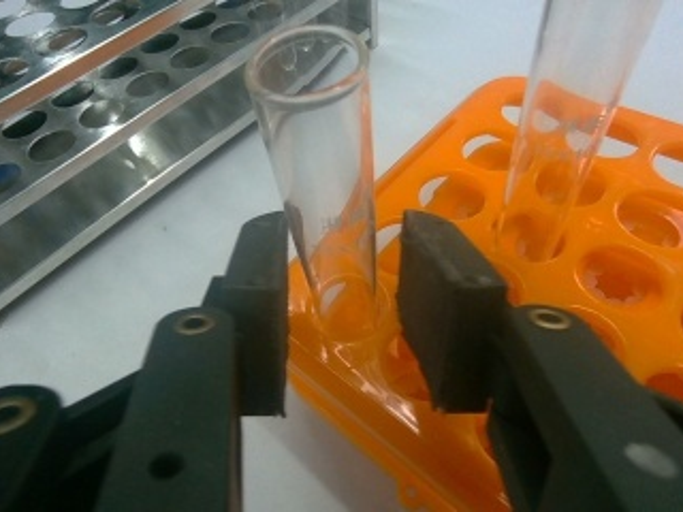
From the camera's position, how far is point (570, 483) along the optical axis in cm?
5.1

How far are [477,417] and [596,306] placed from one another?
38 millimetres

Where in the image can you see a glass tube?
(319,161)

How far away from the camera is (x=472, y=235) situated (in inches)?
4.79

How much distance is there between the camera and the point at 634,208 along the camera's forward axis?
0.124m

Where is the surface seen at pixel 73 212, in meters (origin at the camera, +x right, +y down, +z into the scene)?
(-0.107, -0.017, 0.177)

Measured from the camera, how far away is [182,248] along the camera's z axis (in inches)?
7.45

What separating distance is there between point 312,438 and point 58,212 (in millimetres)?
129

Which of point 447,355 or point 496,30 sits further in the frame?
point 496,30

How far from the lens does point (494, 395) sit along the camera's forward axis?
0.076 meters

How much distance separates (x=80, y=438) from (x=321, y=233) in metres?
0.043

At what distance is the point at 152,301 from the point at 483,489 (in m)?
0.134

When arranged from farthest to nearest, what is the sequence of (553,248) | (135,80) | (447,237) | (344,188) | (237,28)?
(237,28) → (135,80) → (553,248) → (447,237) → (344,188)

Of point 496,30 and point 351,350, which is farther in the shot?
point 496,30

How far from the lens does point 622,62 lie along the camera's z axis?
0.237 feet

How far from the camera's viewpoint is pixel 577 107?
0.080 metres

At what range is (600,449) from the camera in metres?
0.048

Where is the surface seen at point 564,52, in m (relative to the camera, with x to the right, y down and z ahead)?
(0.034, -0.031, 0.072)
